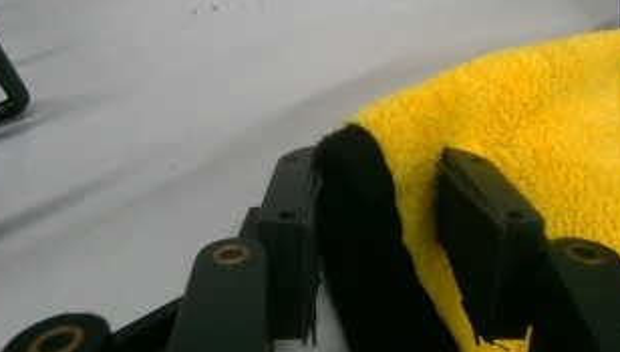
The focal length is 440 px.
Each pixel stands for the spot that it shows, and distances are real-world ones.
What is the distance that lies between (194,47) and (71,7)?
0.035 meters

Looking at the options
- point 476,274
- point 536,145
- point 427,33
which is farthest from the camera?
point 427,33

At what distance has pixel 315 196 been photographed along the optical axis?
0.282 feet

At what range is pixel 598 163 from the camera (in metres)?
0.103

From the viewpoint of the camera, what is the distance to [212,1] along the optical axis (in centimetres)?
13.4

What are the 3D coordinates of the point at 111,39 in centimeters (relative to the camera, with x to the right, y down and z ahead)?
(-5.4, -3.8, 12.2)

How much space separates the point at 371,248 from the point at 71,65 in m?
0.091

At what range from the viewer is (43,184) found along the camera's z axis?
10.4 cm

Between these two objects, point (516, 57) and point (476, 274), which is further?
point (516, 57)

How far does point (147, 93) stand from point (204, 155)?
0.023 meters

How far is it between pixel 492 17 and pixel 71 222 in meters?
0.150

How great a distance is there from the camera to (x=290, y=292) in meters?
0.073

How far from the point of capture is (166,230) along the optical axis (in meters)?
0.105

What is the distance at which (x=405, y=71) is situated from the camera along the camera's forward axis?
0.138 m

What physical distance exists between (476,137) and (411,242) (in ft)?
0.099

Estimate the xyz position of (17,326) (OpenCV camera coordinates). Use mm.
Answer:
(-59, 30, 92)

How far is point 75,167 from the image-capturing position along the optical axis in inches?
4.19

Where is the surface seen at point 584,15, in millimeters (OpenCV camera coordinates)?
(112, -65, 168)

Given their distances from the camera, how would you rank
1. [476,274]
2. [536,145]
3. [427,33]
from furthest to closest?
1. [427,33]
2. [536,145]
3. [476,274]

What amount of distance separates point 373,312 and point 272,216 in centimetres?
3.2

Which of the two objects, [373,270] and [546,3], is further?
[546,3]

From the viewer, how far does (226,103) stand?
0.397 ft
